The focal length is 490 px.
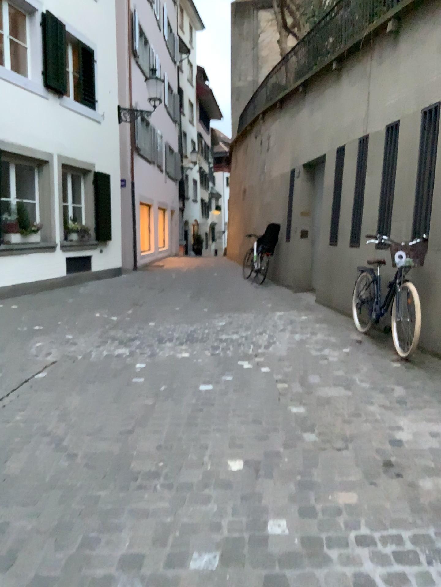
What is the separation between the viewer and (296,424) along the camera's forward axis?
10.7 ft

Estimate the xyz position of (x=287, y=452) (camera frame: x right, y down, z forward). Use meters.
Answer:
(0.39, 0.96, 2.87)

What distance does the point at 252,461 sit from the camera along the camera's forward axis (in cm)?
277

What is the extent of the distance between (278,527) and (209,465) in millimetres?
674

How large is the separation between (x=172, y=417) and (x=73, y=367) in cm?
172

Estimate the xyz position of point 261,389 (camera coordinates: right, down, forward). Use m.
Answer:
(0.34, 0.84, 4.02)

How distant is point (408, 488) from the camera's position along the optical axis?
7.98ft

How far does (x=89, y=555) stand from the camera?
1.98 meters

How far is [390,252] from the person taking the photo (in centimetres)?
489

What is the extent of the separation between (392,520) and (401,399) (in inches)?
65.3

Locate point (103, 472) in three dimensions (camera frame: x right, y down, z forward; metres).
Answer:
(-0.63, 1.01, 2.68)

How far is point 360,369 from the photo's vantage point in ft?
14.8

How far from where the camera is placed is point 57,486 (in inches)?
100.0

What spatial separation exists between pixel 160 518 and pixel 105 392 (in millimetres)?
1945

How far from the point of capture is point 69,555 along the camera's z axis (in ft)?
6.51

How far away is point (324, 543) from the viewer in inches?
79.4
